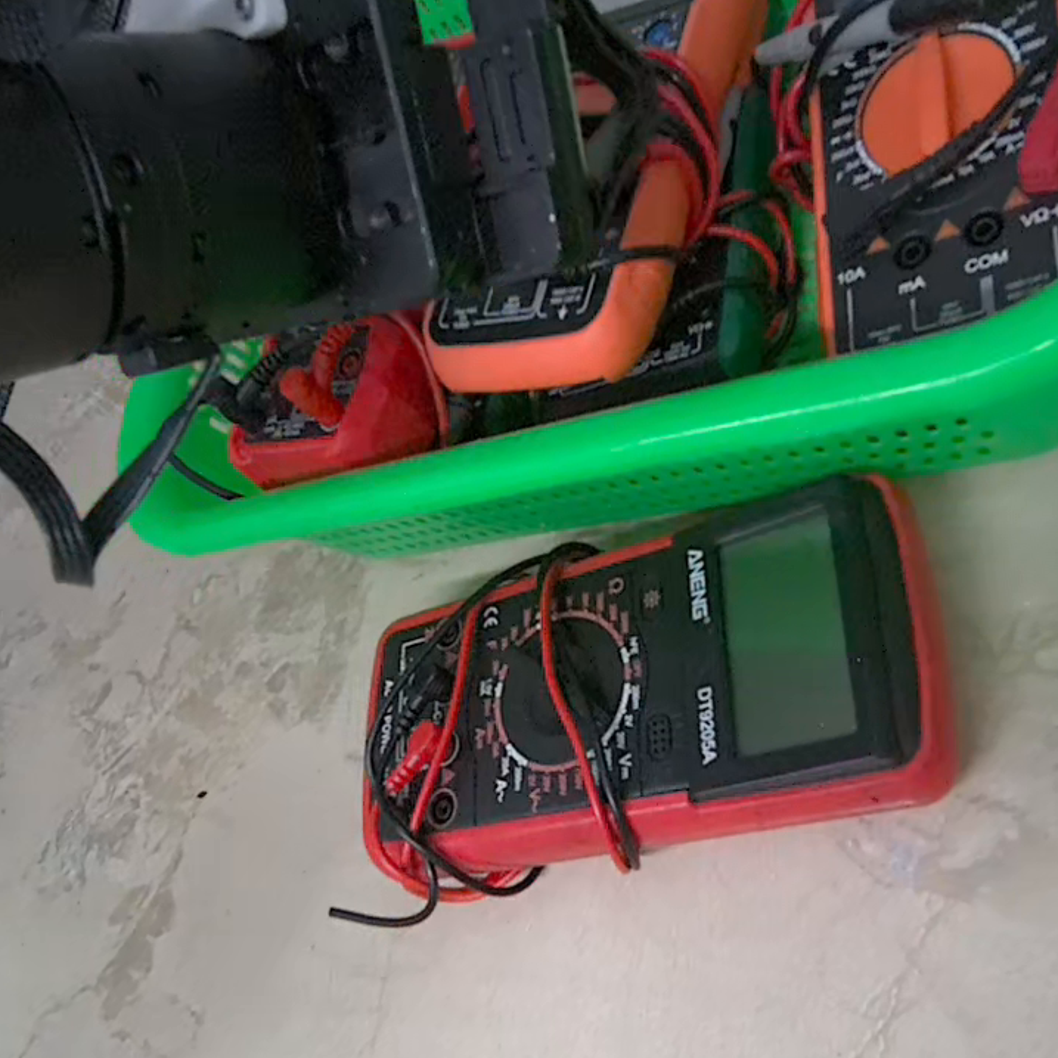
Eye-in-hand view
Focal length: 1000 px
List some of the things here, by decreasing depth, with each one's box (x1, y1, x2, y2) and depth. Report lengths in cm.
- red multimeter: [227, 316, 441, 490]; 32.8 cm
- red multimeter: [367, 477, 956, 875]; 27.0 cm

